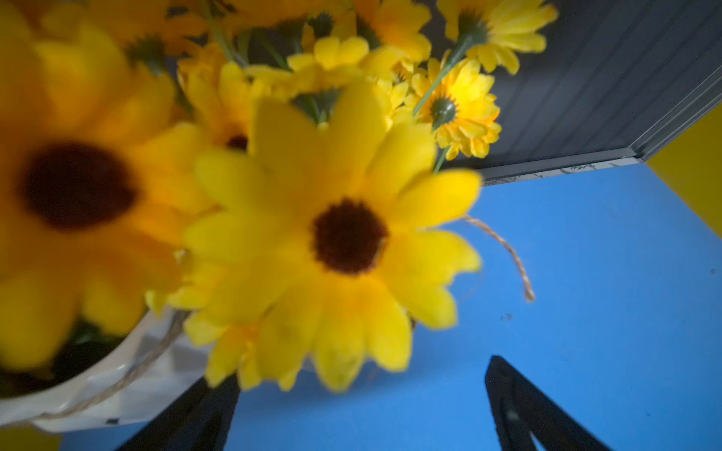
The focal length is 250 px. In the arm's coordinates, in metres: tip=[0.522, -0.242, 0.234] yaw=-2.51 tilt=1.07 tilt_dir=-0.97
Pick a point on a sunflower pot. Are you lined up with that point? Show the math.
Sunflower pot: at (149, 395)
Where the gripper would land if lowered straight down: (353, 383)
Offset right in the image ~ -0.084 m
Offset up in the image ~ -0.008 m
Image right, in the arm's axes = (cos(yaw), sin(yaw)) = (cos(-2.51), sin(-2.51)) = (-0.807, -0.590)
Image up, in the arm's axes = (-sin(yaw), cos(yaw)) = (0.590, -0.807)
Move = offset right * image right + offset up * image up = -0.084 * (-0.807, -0.590) + (-0.008) * (0.590, -0.807) = (0.063, 0.056) m
Target = tip + move = (0.522, -0.242) + (0.063, 0.056) = (0.585, -0.186) m
Length of the move = sqrt(0.063**2 + 0.056**2) = 0.084 m
Lined up (within 0.02 m)? 0.084 >= 0.02, so no
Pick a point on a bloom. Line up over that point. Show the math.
Bloom: at (505, 24)
Where the gripper would land if lowered straight down: (353, 383)
Offset right in the image ~ 0.040 m
Offset up in the image ~ 0.082 m
Image right, in the arm's axes = (cos(yaw), sin(yaw)) = (cos(-2.51), sin(-2.51)) = (-0.807, -0.590)
Image up, in the arm's axes = (-sin(yaw), cos(yaw)) = (0.590, -0.807)
Move = offset right * image right + offset up * image up = 0.040 * (-0.807, -0.590) + 0.082 * (0.590, -0.807) = (0.016, -0.090) m
Target = tip + move = (0.522, -0.242) + (0.016, -0.090) = (0.538, -0.332) m
Length of the move = sqrt(0.016**2 + (-0.090)**2) = 0.091 m
Lined up to begin with (within 0.02 m)? 0.091 >= 0.02, so no
